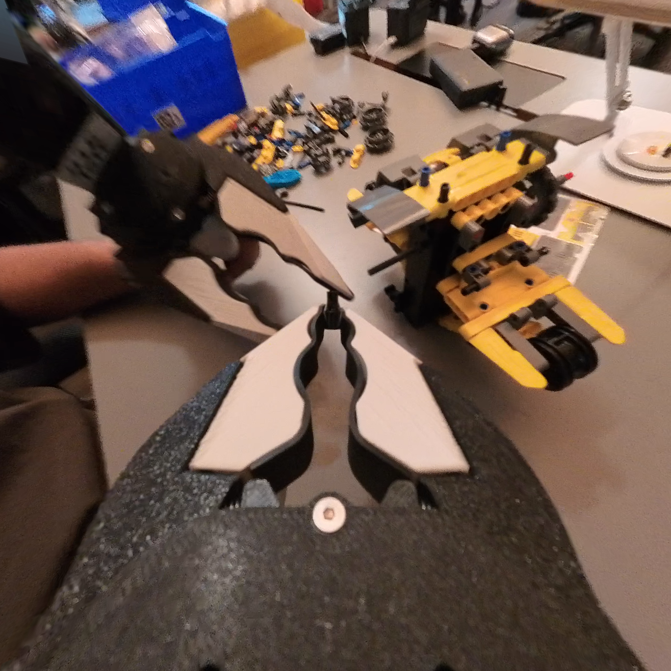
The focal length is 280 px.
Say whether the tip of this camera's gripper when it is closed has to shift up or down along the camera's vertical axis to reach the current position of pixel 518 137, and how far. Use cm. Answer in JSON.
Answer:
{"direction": "up", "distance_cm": 9.6}

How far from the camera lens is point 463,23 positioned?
212.7 cm

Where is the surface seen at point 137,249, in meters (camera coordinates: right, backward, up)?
(-0.120, -0.171, 0.052)

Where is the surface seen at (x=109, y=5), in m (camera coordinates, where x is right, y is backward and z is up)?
(-0.843, -1.048, 1.228)

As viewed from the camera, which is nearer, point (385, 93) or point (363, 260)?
point (363, 260)

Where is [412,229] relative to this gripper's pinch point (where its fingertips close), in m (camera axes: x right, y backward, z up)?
(0.047, -0.019, 0.050)

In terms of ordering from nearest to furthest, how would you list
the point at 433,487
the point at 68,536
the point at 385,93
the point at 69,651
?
the point at 69,651 → the point at 433,487 → the point at 68,536 → the point at 385,93

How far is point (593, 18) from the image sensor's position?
164.8 centimetres

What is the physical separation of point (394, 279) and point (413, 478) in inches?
9.08

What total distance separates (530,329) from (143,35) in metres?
0.77

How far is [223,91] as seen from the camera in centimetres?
47.4

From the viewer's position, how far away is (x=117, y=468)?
22.9 centimetres

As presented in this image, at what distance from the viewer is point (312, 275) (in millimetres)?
170

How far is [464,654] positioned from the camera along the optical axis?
0.04m

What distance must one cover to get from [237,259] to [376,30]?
0.68 meters

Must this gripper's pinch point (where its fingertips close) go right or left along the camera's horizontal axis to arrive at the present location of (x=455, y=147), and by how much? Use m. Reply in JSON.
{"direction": "right", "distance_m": 0.070}

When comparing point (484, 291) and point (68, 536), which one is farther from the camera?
point (68, 536)

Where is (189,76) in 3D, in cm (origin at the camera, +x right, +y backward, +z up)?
(-22.7, -43.8, 40.3)

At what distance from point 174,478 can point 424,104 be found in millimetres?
540

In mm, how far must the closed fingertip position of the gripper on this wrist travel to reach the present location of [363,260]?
155

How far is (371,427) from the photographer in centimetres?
7.3

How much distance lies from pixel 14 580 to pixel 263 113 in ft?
1.94

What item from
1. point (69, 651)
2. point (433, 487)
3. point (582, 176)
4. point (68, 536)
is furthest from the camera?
point (582, 176)

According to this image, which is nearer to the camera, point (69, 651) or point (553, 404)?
point (69, 651)

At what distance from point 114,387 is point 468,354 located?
32.1 centimetres

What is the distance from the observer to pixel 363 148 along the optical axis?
378 millimetres

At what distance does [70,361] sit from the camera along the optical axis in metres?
0.38
